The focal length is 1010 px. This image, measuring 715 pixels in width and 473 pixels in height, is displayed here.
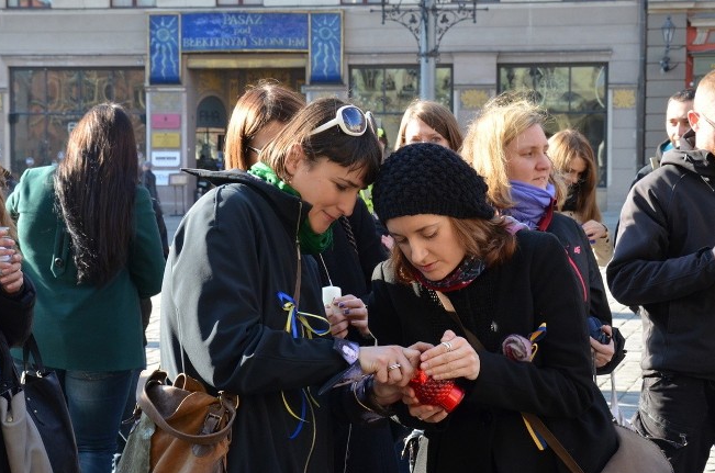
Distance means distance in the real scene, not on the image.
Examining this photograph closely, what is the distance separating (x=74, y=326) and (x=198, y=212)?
2.11 meters

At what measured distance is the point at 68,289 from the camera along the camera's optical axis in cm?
429

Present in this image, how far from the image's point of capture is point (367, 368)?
2324 mm

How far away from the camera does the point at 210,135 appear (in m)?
24.3

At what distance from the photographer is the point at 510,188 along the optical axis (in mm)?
3403

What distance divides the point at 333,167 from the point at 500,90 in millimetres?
20664

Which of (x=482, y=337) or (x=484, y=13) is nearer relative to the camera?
(x=482, y=337)

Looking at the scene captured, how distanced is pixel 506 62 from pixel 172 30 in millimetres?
7617

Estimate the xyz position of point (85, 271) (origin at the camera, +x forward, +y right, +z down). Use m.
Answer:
(4.22, -1.14, 0.15)

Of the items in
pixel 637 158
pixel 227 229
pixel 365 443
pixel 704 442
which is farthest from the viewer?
pixel 637 158

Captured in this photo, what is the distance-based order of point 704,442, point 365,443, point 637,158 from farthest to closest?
point 637,158, point 704,442, point 365,443

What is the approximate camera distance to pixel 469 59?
22.2m

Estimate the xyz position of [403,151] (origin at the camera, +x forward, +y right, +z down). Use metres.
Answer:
(2.43, 0.11, -0.20)

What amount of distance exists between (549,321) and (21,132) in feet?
76.3

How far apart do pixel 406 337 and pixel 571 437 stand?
1.59ft

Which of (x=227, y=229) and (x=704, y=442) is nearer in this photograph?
(x=227, y=229)

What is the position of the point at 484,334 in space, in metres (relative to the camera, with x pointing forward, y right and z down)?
(2.52, 0.32, 0.24)

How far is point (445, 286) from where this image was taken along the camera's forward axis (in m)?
2.47

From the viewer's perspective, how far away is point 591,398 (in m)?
2.50

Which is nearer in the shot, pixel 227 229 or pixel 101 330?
pixel 227 229

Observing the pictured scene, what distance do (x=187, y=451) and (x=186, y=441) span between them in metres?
0.03

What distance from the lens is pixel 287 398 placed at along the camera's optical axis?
8.07ft

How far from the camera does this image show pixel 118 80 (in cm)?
2360
